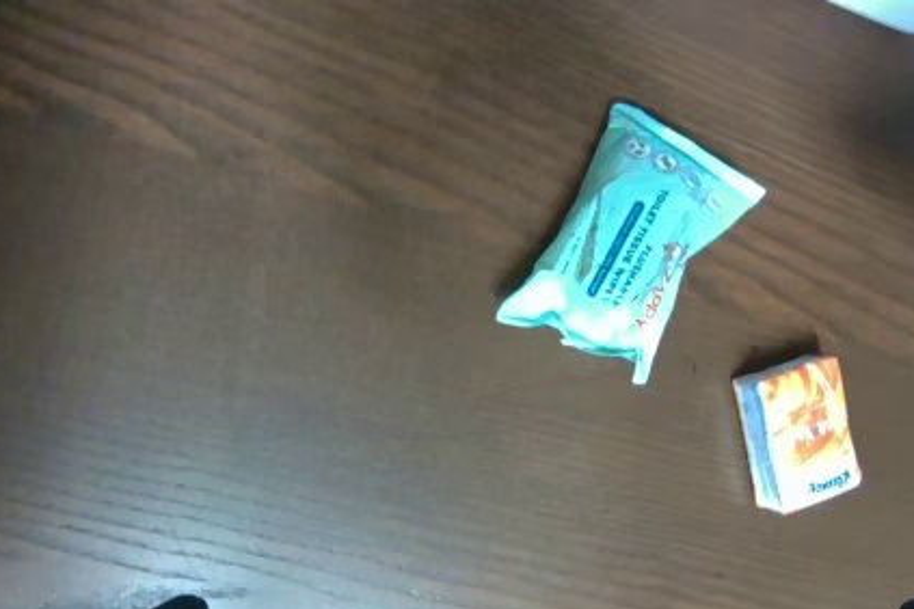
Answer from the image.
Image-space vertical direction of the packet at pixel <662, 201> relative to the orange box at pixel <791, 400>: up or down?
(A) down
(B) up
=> B
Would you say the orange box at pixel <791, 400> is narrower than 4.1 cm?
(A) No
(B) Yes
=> A
